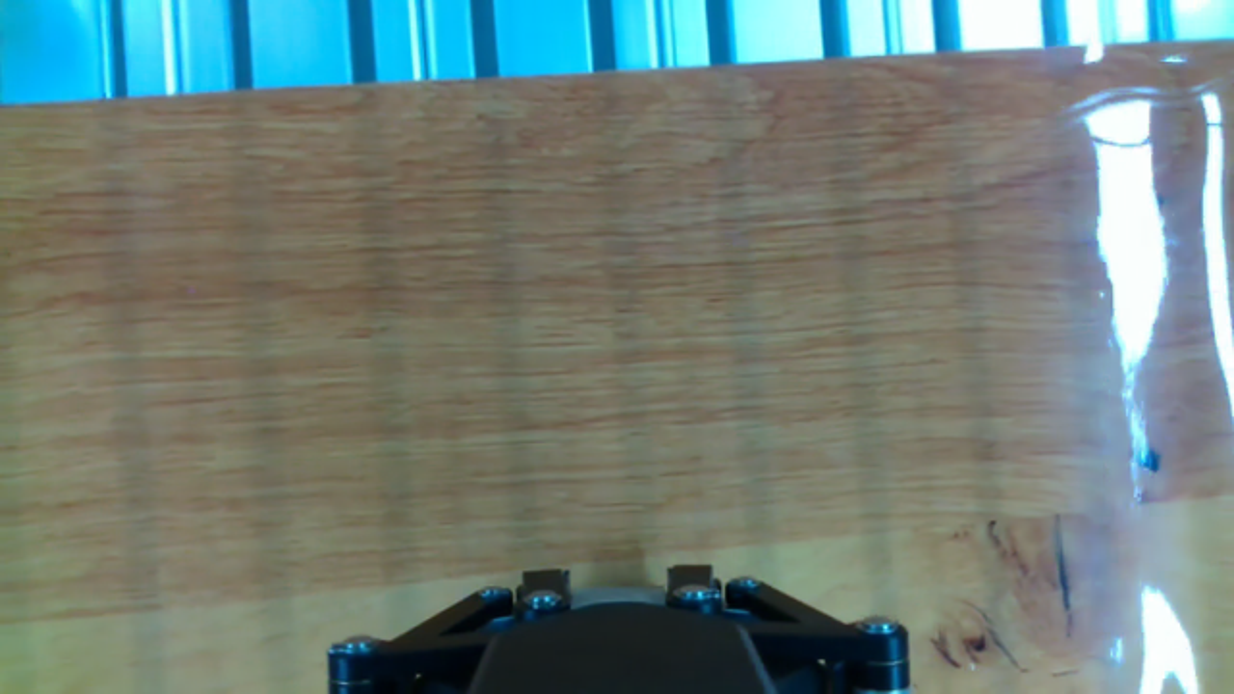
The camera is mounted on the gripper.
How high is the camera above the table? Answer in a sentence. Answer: It's 294 millimeters up.
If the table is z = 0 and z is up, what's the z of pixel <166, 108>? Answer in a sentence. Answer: It's 0 millimeters up.
